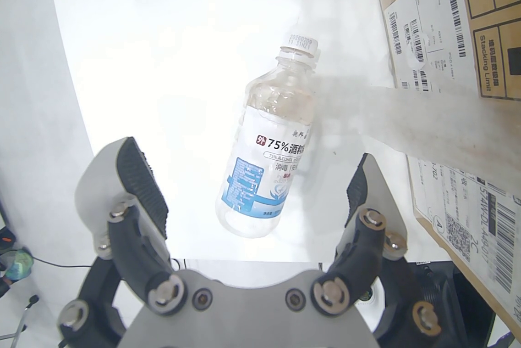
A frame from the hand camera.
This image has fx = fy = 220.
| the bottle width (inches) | 2.2 |
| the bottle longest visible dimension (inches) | 6.8 |
